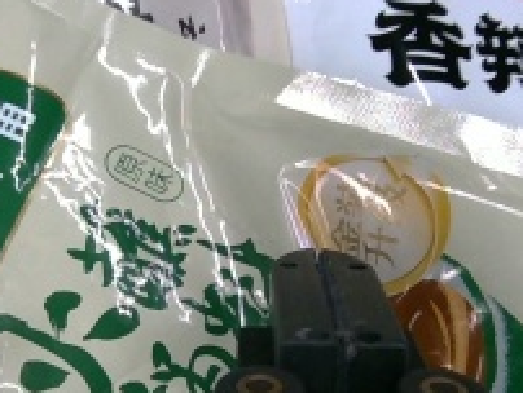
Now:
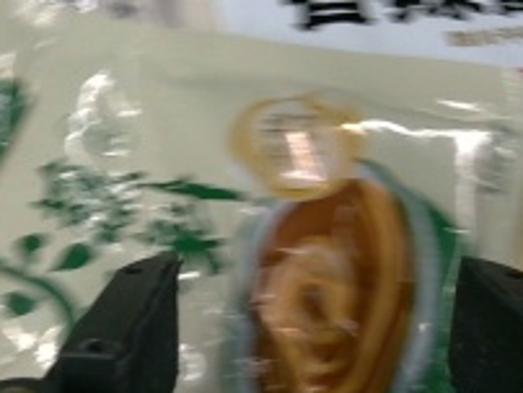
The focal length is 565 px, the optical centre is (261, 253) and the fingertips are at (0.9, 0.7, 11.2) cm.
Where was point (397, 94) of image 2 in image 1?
[496, 177]
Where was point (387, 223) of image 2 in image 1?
[468, 337]
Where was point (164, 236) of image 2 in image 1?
[220, 309]
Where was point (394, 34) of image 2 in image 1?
[491, 105]
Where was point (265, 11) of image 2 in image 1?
[349, 53]
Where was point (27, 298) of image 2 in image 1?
[52, 370]
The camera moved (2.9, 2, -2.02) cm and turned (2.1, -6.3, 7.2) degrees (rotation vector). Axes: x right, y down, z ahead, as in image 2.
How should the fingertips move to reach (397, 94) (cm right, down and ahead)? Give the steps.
In image 1: (496, 177)
Lens distortion: small
Corrected for the turn = (496, 177) rotated by (-2.1, 6.3, -7.2) degrees = (560, 160)
Parallax in x = 560 - 397 = 163 px
Pixels from centre = 560 - 261 = 299 px
Depth = (focal length * move right - pixels from centre * move ahead) / parallax = (565 * 2.9 - 299 * (-2.02)) / 163 = (1638.5 - (-603.98)) / 163 = 2242.48 / 163 = 13.8 cm
Right of the camera = (x - centre x) * depth / focal length = (397 - 261) * 13.8 / 565 = 3.3 cm
Down from the camera = (y - centre y) * depth / focal length = (94 - 253) * 13.8 / 565 = -3.9 cm
From the fingertips = (right, down, depth) - fingertips = (3.3, -3.9, 13.8) - (0.9, 0.7, 11.2) = (2.4, -4.6, 2.6) cm
Between the fingers? no
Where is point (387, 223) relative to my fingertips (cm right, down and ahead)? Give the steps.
In image 1: (468, 337)
Lens distortion: small
Corrected for the turn = (468, 337) rotated by (-2.1, 6.3, -7.2) degrees = (554, 331)
Parallax in x = 554 - 387 = 167 px
Pixels from centre = 554 - 261 = 293 px
Depth = (focal length * move right - pixels from centre * move ahead) / parallax = (565 * 2.9 - 293 * (-2.02)) / 167 = (1638.5 - (-591.86)) / 167 = 2230.36 / 167 = 13.4 cm
Right of the camera = (x - centre x) * depth / focal length = (387 - 261) * 13.4 / 565 = 3.0 cm
Down from the camera = (y - centre y) * depth / focal length = (223 - 253) * 13.4 / 565 = -0.7 cm
From the fingertips = (right, down, depth) - fingertips = (3.0, -0.7, 13.4) - (0.9, 0.7, 11.2) = (2.1, -1.4, 2.2) cm
Between the fingers? no
